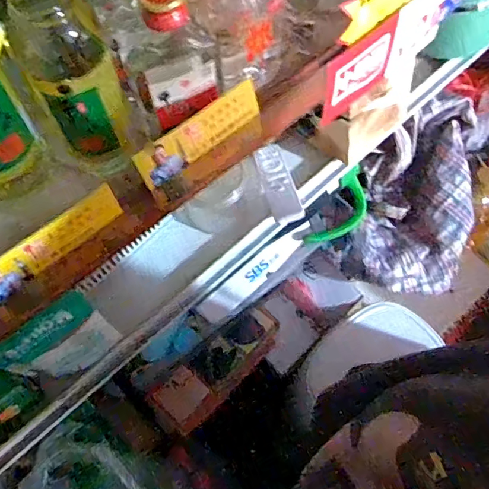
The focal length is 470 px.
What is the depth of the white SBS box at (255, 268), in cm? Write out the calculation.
Opposite edges: (203, 317), (309, 225)
Actual span ≈ 23.4 cm
Span in pixels = √((309 - 203)² + (317 - 225)²) = 140 px
Distance = focal length · actual span / span in pixels = 470 · 23.4 / 140 = 78.6 cm
